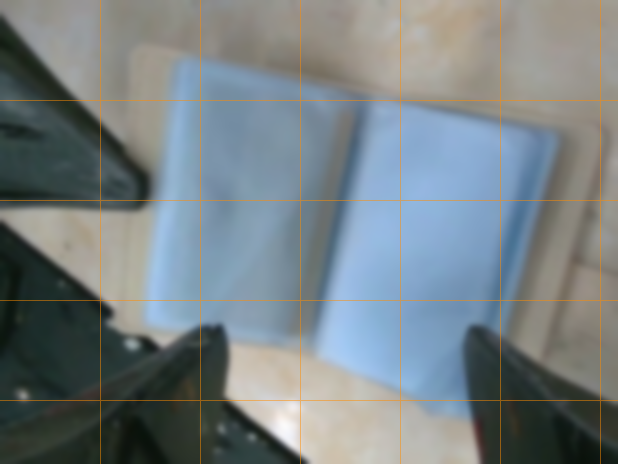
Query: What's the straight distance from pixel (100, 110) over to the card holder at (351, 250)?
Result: about 16.6 centimetres
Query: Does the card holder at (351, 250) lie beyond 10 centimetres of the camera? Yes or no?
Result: yes
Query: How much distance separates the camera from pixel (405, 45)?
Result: about 19.1 centimetres
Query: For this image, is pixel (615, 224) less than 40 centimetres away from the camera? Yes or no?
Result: yes
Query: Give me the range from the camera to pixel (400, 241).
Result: about 18.4 centimetres
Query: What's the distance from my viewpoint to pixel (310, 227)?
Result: about 19.4 centimetres
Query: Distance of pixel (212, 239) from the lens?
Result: about 19.5 centimetres
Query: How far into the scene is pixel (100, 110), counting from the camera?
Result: about 28.9 centimetres
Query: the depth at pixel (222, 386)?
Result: about 15.1 centimetres
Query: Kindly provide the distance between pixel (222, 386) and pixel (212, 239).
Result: about 6.0 centimetres
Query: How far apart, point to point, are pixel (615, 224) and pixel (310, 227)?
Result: about 9.7 centimetres
